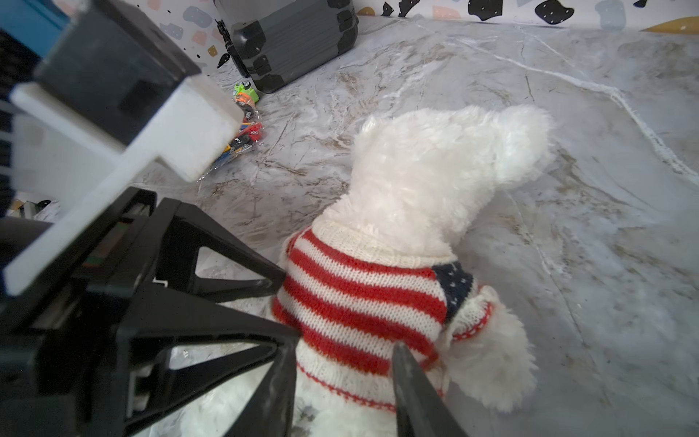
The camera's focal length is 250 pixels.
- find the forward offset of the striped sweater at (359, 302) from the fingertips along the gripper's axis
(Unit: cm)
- Around 3.8 centimetres to go.
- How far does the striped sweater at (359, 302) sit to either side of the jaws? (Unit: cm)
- From here, 1.0 centimetres right.
